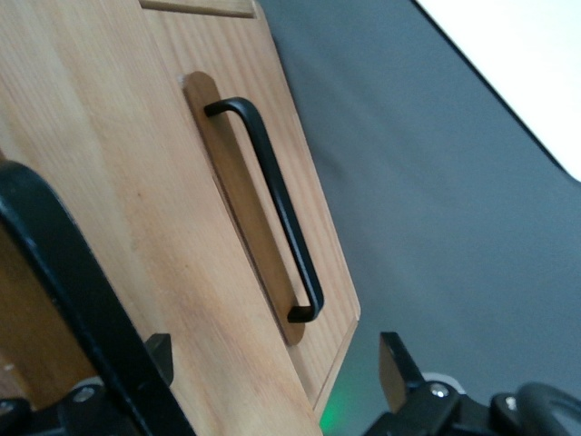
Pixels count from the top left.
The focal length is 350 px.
Give me the range from the camera to the surface at (x=501, y=220). Answer in mm. Number only.
=> 297
Which of these two is further from the camera: the surface at (x=320, y=194), the surface at (x=300, y=266)?
=> surface at (x=320, y=194)
Which would the camera see as farther away: the surface at (x=370, y=156) or the surface at (x=186, y=280)?
=> surface at (x=370, y=156)
nearer the camera? the surface at (x=64, y=146) or the surface at (x=173, y=200)
=> surface at (x=64, y=146)
